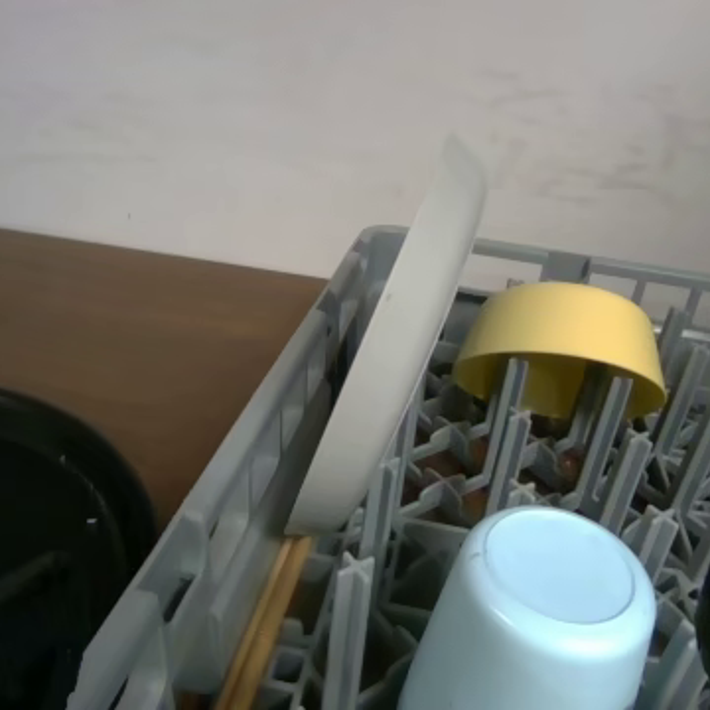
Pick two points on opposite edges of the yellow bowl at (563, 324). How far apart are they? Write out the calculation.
Actual size ≈ 10.0 cm
Edges: (462, 350), (655, 350)
Size in pixels = 655 - 462 = 193 px
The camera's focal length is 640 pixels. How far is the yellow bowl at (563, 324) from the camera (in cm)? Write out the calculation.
Depth = focal length * actual size / size in pixels = 640 * 10.0 / 193 = 33.2 cm
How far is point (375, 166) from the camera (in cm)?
58.9
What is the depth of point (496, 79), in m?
0.545
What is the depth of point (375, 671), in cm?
26.1
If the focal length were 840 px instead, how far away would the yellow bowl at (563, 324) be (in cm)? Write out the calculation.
Depth = focal length * actual size / size in pixels = 840 * 10.0 / 193 = 43.5 cm
